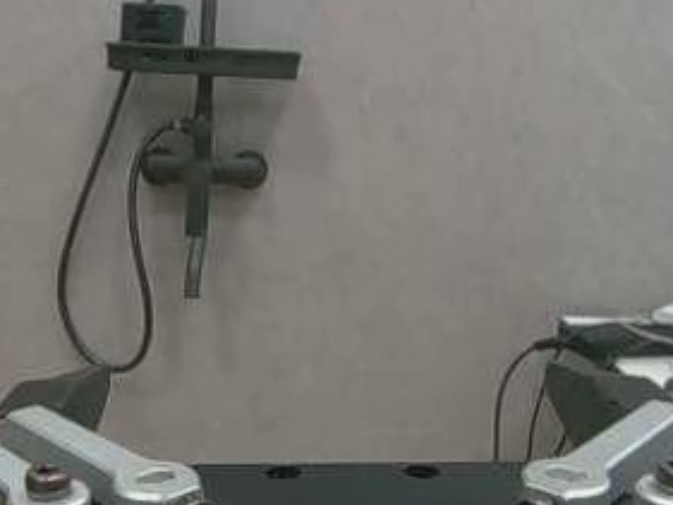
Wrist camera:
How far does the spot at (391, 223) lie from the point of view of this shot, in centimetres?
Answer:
Roughly 151.4 cm from the viewpoint.
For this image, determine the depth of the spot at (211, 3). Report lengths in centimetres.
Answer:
The camera is 137.5 cm from the spot at (211, 3).
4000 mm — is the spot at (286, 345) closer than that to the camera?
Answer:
yes
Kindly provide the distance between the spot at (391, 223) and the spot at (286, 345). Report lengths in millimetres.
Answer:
approx 261 mm
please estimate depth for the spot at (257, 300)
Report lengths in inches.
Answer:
60.0 in.
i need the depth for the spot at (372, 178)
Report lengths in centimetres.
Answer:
About 149.9 cm.
